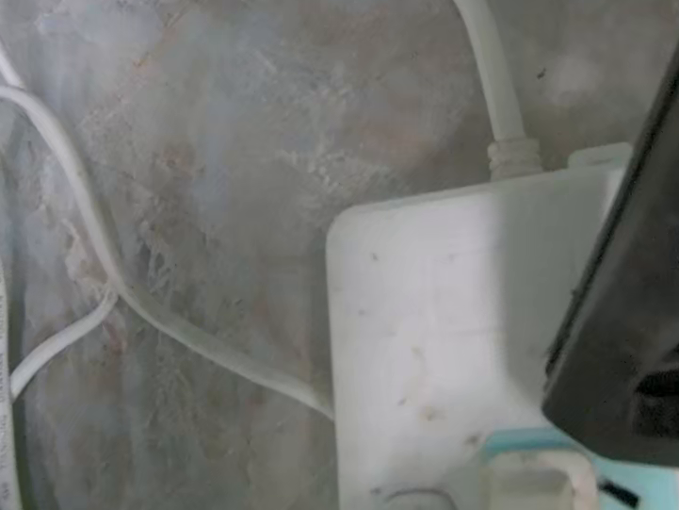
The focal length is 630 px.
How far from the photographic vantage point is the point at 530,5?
0.143 m

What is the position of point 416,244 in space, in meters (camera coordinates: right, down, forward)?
(0.015, -0.002, 0.124)

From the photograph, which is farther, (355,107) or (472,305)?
(355,107)

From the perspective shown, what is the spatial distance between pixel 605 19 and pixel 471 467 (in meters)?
0.095

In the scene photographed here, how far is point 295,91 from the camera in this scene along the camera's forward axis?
178mm

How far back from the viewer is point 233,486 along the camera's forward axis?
18.1 centimetres

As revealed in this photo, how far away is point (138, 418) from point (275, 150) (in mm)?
79

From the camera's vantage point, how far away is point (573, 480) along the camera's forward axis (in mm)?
101

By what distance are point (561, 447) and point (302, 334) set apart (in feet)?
0.269

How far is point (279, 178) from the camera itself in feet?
0.587

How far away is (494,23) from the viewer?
147mm

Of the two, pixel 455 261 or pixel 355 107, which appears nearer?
pixel 455 261

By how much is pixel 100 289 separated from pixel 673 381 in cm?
16.8

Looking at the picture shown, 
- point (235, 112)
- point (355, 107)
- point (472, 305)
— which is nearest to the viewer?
point (472, 305)

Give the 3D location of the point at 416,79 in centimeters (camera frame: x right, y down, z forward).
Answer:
(2.0, -4.1, 15.8)

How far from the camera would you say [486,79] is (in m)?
0.147

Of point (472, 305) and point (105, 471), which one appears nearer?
point (472, 305)

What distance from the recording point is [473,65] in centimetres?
15.0

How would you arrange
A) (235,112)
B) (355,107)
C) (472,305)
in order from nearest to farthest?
(472,305)
(355,107)
(235,112)

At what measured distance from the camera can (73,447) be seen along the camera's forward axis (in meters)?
0.211

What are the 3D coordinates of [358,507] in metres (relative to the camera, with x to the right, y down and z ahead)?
(0.005, 0.045, 0.128)

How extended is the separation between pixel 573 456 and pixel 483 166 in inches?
2.68
